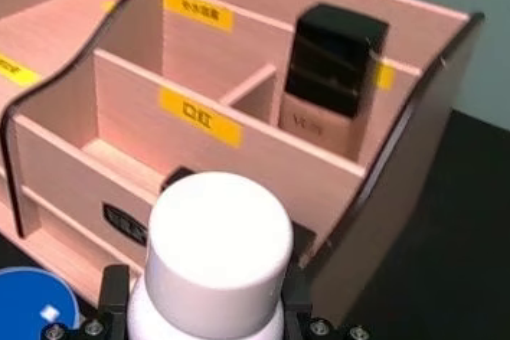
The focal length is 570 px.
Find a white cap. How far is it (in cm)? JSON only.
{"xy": [218, 294], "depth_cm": 12.2}
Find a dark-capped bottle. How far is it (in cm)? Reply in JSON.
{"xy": [332, 82], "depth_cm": 25.9}
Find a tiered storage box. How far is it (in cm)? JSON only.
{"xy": [65, 33], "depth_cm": 37.6}
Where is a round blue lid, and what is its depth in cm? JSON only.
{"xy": [7, 334], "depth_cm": 22.3}
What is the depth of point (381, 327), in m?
0.293
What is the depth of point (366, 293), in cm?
31.1
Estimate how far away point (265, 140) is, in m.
0.256
